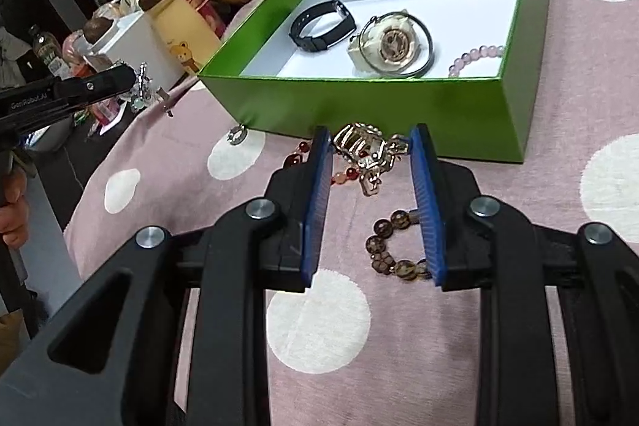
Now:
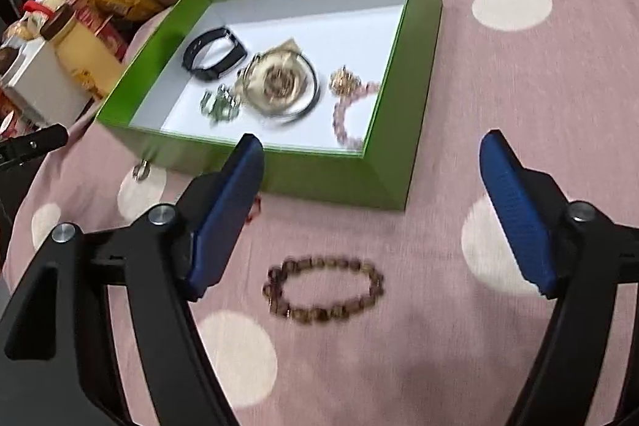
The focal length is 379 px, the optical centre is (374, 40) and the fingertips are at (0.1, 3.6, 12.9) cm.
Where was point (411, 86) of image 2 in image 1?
[532, 43]
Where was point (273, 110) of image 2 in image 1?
[388, 70]
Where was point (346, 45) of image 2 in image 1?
[459, 15]
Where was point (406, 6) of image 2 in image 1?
out of view
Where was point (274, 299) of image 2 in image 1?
[377, 254]
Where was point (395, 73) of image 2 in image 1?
[519, 28]
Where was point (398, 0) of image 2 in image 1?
out of view
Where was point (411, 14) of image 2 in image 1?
out of view
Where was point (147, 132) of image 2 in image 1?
[260, 80]
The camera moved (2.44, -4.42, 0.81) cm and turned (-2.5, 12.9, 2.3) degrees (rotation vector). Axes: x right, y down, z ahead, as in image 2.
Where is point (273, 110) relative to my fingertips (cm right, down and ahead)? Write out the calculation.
In image 1: (388, 70)
Lens distortion: small
Corrected for the turn = (388, 70) rotated by (2.5, -12.9, -2.3) degrees = (303, 55)
Parallax in y = 55 − 110 = -55 px
Pixels from centre = 55 − 40 = 15 px
Depth = (focal length × move down − pixels from centre × move ahead) / parallax = (379 × (-4.42) − 15 × 0.81) / (-55) = (-1675.18 − 12.15) / (-55) = -1687.33 / (-55) = 30.7 cm
Right of the camera ≈ -8.5 cm
Down from the camera ≈ 5.9 cm
Offset = (right, down, depth) − fingertips = (-8.5, 5.9, 30.7) − (0.1, 3.6, 12.9) = (-8.6, 2.3, 17.8) cm
Between the fingers? no
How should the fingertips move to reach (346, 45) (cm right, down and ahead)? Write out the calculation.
In image 1: (459, 15)
Lens distortion: small
Corrected for the turn = (459, 15) rotated by (2.5, -12.9, -2.3) degrees = (371, -3)
Parallax in y = -3 − 45 = -48 px
Pixels from centre = -3 − 40 = -43 px
Depth = (focal length × move down − pixels from centre × move ahead) / parallax = (379 × (-4.42) − (-43) × 0.81) / (-48) = (-1675.18 − (-34.83)) / (-48) = -1640.35 / (-48) = 34.2 cm
Right of the camera = (x − centre x) × depth / focal length = (346 − 374) × 34.2 / 379 = -2.5 cm
Down from the camera = (y − centre y) × depth / focal length = (45 − 40) × 34.2 / 379 = 0.5 cm
Offset = (right, down, depth) − fingertips = (-2.5, 0.5, 34.2) − (0.1, 3.6, 12.9) = (-2.6, -3.1, 21.3) cm
Between the fingers? no
